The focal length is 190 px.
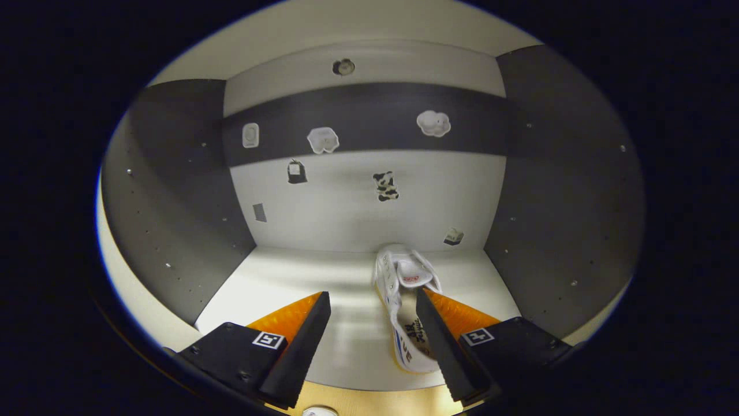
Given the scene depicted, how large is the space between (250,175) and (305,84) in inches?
7.88

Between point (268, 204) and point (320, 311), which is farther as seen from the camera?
point (268, 204)

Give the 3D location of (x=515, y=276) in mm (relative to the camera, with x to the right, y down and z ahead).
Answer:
(219, 109, 197)

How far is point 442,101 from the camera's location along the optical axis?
202 mm

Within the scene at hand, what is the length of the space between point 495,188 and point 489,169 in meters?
0.04

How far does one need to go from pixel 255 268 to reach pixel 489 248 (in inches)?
17.99

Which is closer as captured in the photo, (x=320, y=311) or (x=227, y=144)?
(x=320, y=311)

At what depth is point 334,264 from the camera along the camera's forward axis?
1.034 ft

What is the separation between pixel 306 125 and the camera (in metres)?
0.23

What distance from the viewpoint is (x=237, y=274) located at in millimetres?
273

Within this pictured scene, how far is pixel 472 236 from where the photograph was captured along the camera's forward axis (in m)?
0.31

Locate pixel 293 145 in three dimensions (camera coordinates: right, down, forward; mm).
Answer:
(-119, -116, 248)

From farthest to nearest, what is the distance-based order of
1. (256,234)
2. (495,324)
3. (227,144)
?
(256,234), (227,144), (495,324)

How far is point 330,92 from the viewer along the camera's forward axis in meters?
0.21

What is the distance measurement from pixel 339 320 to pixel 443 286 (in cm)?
16.4

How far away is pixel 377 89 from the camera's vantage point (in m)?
0.20

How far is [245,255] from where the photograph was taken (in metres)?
0.32

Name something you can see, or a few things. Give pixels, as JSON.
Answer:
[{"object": "white shoe", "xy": [404, 300]}]
